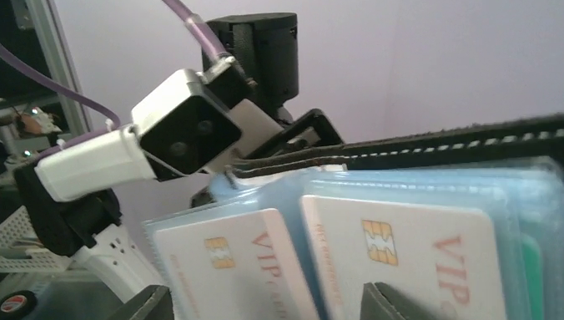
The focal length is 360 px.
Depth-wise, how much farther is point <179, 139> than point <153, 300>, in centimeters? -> 9.3
